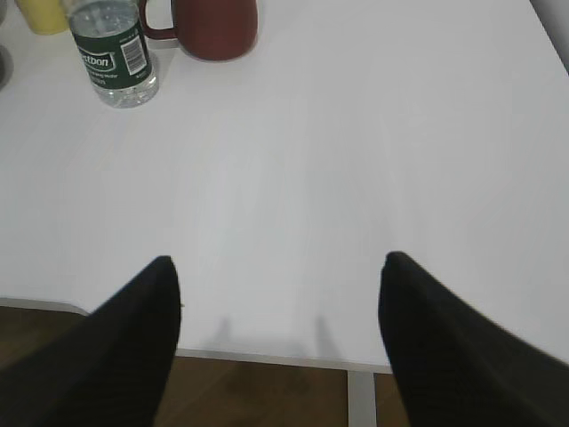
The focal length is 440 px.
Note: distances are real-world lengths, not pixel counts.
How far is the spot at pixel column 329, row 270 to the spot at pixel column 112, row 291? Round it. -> Best guess: 14 centimeters.
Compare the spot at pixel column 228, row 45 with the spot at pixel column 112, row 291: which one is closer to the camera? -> The spot at pixel column 112, row 291, it seems.
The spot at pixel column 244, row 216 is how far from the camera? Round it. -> Roughly 31 centimeters.
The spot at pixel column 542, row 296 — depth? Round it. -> 27 centimeters from the camera.
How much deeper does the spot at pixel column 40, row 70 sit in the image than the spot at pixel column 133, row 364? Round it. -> About 34 centimeters further away.
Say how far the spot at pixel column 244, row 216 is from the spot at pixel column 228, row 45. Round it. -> Roughly 18 centimeters.
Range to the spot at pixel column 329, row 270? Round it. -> Estimated at 28 centimeters.
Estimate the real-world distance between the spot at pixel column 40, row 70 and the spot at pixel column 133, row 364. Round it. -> It comes to 42 centimeters.
